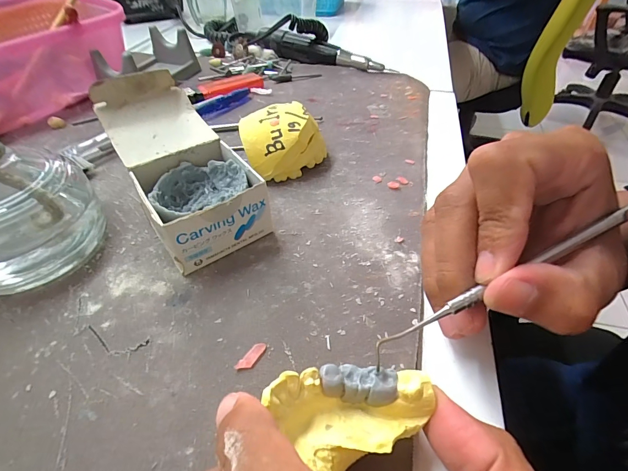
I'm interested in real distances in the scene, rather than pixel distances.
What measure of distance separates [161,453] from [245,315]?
0.196 feet

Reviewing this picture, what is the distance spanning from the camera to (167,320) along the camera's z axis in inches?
6.23

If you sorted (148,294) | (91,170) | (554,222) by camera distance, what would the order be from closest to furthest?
(554,222) → (148,294) → (91,170)

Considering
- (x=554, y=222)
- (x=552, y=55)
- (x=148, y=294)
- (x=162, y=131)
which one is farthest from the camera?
(x=552, y=55)

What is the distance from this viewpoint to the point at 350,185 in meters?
0.230

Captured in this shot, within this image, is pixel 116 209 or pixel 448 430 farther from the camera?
pixel 116 209

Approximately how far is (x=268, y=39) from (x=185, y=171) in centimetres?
26.9

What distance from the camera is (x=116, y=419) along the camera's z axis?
0.129 m

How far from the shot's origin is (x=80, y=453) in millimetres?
121

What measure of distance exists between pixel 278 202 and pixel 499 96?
1308mm

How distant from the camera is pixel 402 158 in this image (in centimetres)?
25.2

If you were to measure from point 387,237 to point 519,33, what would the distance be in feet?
4.004

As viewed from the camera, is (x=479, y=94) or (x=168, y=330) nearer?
(x=168, y=330)

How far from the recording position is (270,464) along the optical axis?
0.216 feet

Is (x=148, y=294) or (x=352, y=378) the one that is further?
(x=148, y=294)

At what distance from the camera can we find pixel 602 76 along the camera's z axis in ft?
5.665

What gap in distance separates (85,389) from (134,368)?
0.018 meters

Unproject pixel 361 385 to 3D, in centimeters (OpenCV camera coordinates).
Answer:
(1.5, 4.9, 11.2)

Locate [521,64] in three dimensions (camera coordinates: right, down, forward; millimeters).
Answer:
(685, -564, 1145)

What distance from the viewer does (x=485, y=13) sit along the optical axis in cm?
110.1

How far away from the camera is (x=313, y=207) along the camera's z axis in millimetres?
213

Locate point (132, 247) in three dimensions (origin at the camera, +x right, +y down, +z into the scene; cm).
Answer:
(-10.0, 0.7, 19.1)
